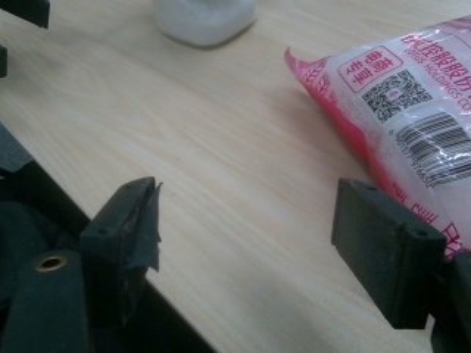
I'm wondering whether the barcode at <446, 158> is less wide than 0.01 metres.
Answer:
No
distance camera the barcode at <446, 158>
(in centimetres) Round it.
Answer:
12 centimetres
